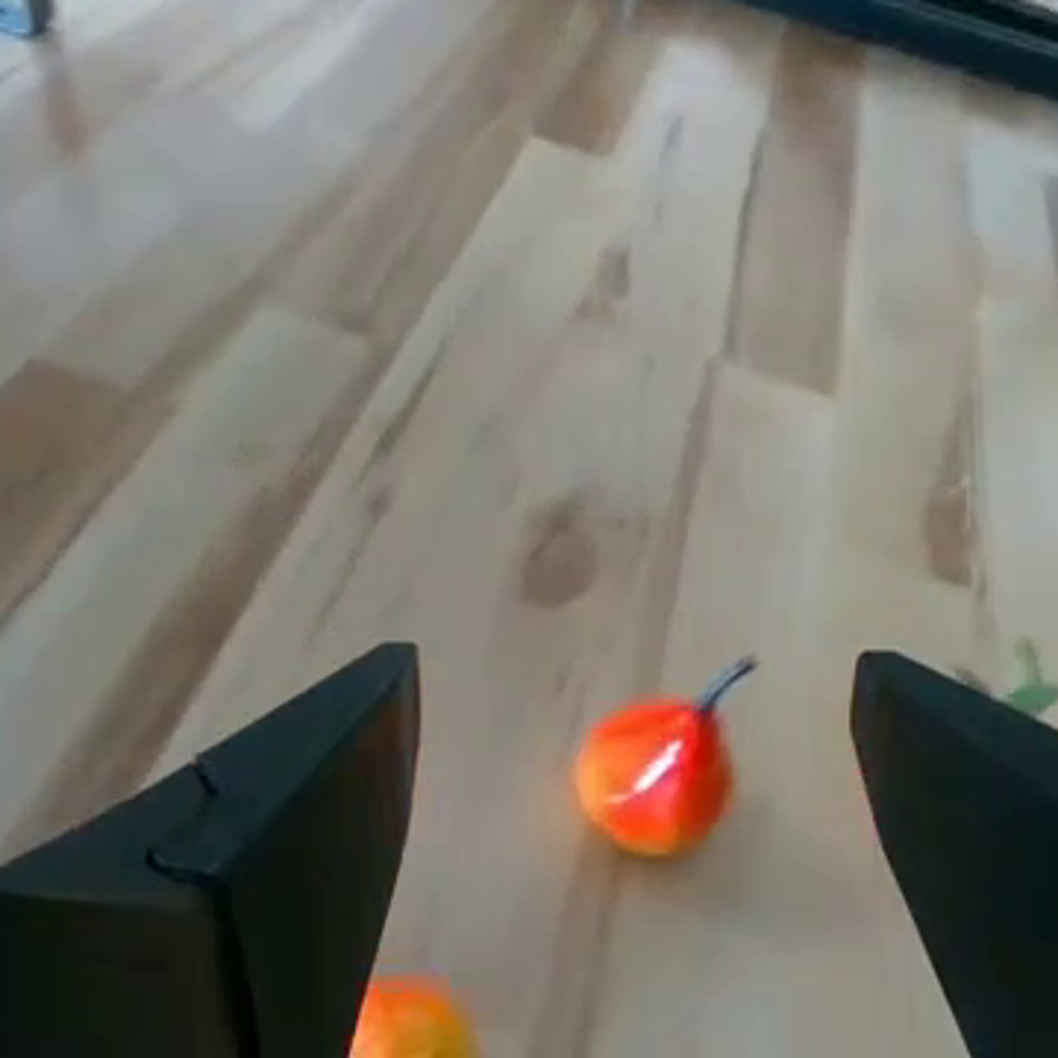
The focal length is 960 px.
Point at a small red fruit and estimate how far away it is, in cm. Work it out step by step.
Pixel: (653, 777)
Edges: (587, 736), (728, 764)
Size in pixels = sqrt((728 - 587)^2 + (764 - 736)^2) = 144 px
Actual size ≈ 2.9 cm
Depth = focal length * actual size / size in pixels = 960 * 2.9 / 144 = 19.3 cm
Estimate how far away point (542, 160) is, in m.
0.36
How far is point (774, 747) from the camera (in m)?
0.22
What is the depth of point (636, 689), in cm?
22.3
